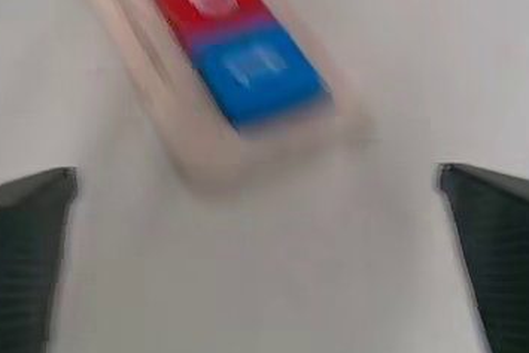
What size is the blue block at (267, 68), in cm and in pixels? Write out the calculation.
Actual span ≈ 3.1 cm
Endpoints: (210, 91), (302, 55)
Apparent span = sqrt((302 - 210)^2 + (91 - 55)^2) = 99 px
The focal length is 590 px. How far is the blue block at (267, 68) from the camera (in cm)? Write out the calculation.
Depth = focal length * actual span / apparent span = 590 * 3.1 / 99 = 18.5 cm
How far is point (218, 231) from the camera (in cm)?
15.7
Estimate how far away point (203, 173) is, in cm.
16.8
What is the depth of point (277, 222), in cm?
15.9
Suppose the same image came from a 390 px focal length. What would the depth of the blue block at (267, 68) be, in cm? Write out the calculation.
Depth = focal length * actual span / apparent span = 390 * 3.1 / 99 = 12.2 cm
